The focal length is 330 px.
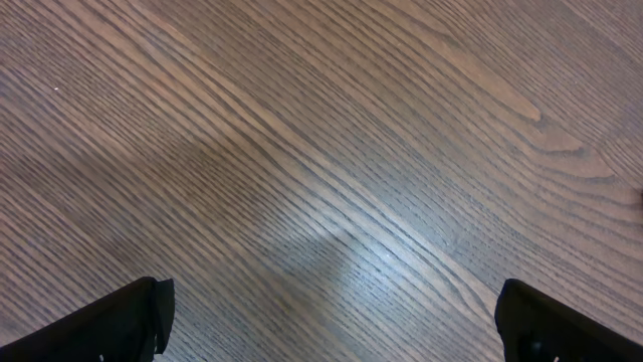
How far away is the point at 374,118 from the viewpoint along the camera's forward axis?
202mm

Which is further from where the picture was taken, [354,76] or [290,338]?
[354,76]

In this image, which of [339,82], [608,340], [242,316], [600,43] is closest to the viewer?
[608,340]

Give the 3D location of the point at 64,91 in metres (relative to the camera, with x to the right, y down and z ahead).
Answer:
(-0.139, -0.049, 0.174)

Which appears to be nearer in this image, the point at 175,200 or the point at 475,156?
the point at 175,200

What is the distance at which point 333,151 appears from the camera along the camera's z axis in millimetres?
194

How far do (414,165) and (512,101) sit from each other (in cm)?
8.9

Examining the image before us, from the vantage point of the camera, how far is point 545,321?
0.073 metres

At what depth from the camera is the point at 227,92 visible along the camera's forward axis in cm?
18.9

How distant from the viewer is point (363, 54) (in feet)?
0.681

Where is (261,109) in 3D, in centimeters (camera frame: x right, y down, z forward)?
(-3.6, -4.2, 19.0)

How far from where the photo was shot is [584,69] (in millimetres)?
237

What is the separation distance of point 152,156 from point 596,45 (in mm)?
319

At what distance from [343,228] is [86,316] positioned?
0.442 feet

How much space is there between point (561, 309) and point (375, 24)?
19.3cm

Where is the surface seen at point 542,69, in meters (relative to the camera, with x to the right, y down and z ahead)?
(0.156, -0.080, 0.230)

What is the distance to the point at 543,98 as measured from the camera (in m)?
0.227

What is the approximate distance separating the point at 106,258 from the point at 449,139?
0.207m

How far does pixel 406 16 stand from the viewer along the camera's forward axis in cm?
21.8

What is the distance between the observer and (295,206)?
0.607 feet

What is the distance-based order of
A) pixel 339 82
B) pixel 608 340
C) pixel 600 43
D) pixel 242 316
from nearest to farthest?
1. pixel 608 340
2. pixel 242 316
3. pixel 339 82
4. pixel 600 43

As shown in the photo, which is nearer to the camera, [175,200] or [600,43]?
[175,200]

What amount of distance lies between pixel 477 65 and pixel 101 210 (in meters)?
0.245
